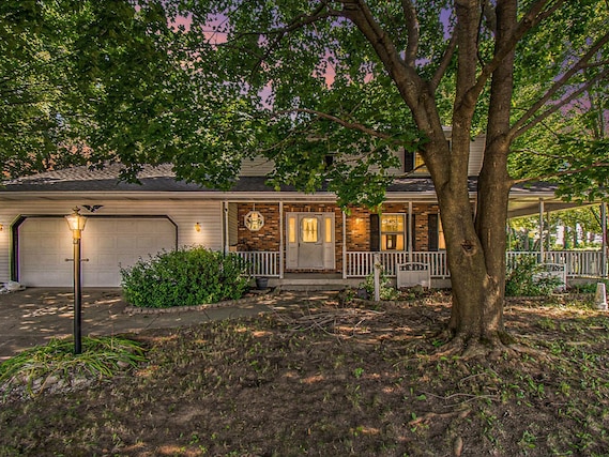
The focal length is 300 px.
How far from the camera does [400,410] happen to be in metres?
2.94

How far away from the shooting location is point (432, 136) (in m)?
4.15

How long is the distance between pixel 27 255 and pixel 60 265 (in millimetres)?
1036

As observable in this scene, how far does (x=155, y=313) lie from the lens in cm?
672

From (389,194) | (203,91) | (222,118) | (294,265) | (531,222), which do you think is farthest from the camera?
(531,222)

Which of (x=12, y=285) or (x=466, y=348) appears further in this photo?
(x=12, y=285)

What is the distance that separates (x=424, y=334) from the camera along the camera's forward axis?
15.4 feet

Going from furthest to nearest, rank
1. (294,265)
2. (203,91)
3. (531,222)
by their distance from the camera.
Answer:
1. (531,222)
2. (294,265)
3. (203,91)

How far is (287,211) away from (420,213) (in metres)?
4.68

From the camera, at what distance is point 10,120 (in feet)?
27.8

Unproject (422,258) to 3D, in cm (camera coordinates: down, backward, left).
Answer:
(93, -911, -367)

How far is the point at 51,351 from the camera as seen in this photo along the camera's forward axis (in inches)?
167

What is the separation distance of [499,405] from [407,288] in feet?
17.5

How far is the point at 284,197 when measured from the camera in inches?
344

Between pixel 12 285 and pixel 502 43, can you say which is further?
pixel 12 285

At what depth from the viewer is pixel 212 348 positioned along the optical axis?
460 centimetres

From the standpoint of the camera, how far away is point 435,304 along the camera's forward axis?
6.86 m

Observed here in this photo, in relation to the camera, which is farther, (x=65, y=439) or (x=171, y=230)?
(x=171, y=230)

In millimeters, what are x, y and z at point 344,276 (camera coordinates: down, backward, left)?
(1478, -9086, -1232)

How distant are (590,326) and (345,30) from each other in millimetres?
7894

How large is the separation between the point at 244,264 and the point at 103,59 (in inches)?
219

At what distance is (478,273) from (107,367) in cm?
503

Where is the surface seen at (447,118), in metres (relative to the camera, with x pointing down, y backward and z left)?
(-5.12, -13.60, -6.69)
